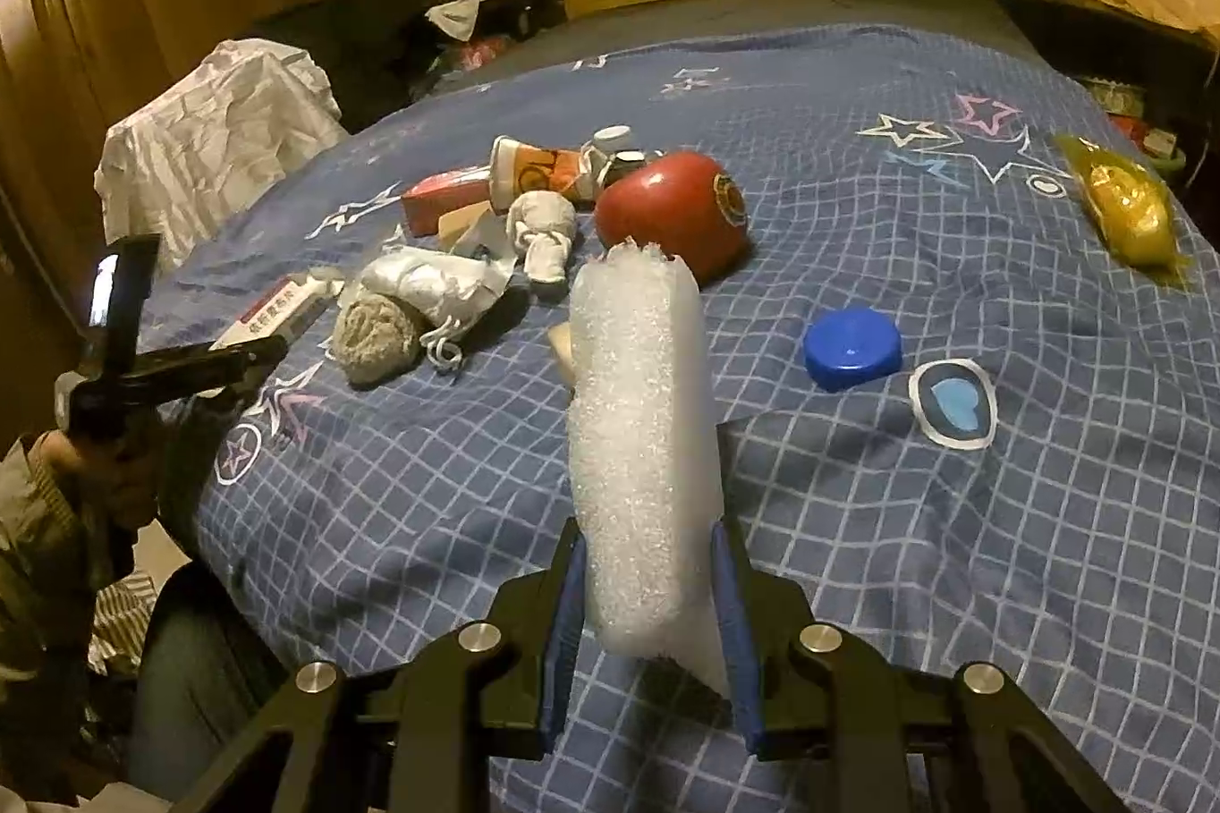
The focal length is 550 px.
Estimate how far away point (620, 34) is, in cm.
116.2
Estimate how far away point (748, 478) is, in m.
0.178
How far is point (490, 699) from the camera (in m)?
0.067
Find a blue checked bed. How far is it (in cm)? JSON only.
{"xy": [1054, 545], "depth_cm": 12.9}
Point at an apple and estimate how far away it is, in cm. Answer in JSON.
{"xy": [674, 214], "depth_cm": 25.8}
